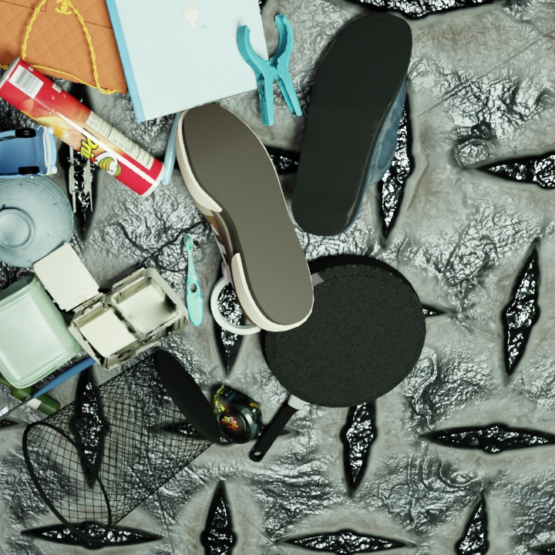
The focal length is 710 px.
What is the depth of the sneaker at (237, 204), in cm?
88.8
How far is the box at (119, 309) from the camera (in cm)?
94.1
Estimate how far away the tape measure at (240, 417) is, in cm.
100.4
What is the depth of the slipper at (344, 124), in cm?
85.6
